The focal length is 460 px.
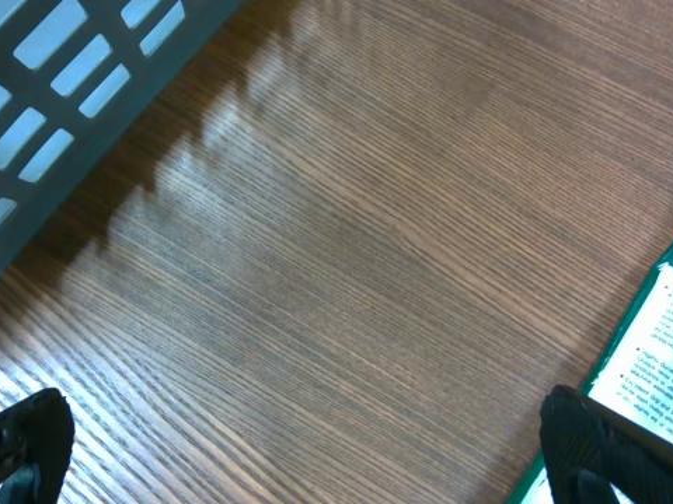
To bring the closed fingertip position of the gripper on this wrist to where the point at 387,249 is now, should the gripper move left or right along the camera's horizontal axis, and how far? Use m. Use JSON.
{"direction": "right", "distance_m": 0.032}

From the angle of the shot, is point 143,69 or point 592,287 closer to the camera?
point 143,69

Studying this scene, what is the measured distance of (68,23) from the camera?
16.4 centimetres

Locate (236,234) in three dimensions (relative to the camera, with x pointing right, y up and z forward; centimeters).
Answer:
(-5.2, 0.9, 23.2)

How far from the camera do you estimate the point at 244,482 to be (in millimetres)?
215

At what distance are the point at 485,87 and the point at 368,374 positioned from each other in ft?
0.534

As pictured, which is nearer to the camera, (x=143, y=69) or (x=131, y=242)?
(x=143, y=69)

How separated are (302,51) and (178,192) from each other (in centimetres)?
10.2

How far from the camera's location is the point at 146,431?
21.7 centimetres

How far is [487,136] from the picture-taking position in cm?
24.3

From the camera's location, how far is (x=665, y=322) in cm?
22.0

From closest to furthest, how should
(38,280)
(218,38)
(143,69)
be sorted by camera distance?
(143,69) < (38,280) < (218,38)

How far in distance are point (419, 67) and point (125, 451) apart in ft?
0.816

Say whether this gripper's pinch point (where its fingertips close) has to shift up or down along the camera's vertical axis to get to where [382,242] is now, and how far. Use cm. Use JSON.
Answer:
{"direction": "up", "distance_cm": 3.9}

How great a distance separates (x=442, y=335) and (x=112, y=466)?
17.4cm

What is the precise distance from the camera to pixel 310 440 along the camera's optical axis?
21.9cm

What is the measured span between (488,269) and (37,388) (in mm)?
235

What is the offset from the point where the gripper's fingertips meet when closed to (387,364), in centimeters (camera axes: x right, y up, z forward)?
(3.1, -2.1, 13.0)

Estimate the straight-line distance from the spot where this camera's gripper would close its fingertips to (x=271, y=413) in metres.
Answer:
0.135

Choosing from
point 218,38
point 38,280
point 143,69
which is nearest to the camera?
point 143,69

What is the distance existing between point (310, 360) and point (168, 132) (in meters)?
0.142

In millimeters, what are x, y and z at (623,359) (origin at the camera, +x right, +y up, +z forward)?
(132, -50, 216)

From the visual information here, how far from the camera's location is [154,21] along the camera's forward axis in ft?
0.605

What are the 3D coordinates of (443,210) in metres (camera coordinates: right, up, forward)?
(0.054, 0.021, 0.236)

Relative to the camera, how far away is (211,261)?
230 millimetres

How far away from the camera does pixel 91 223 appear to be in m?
0.231
